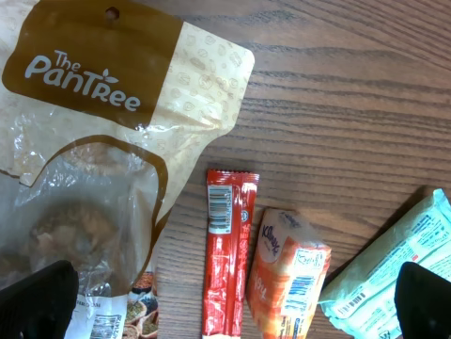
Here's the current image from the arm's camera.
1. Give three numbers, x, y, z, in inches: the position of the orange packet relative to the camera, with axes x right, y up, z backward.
(1.3, -2.3, -6.8)
